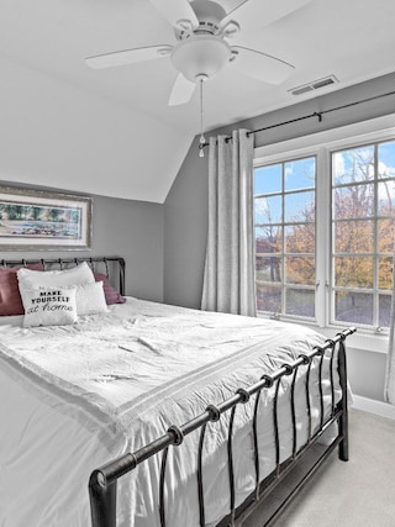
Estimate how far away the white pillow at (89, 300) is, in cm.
263.3
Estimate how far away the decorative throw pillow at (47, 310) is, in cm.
233.6
